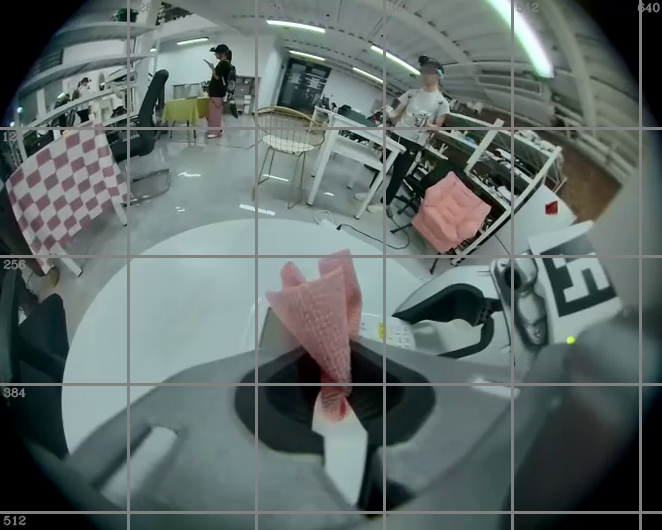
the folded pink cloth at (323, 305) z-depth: 7.2 centimetres
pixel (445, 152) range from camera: 209.4 centimetres
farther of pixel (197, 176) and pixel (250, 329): pixel (197, 176)
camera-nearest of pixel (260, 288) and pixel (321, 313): pixel (321, 313)
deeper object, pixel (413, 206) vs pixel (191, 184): pixel (413, 206)
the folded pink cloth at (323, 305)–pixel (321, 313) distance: 0.4 centimetres
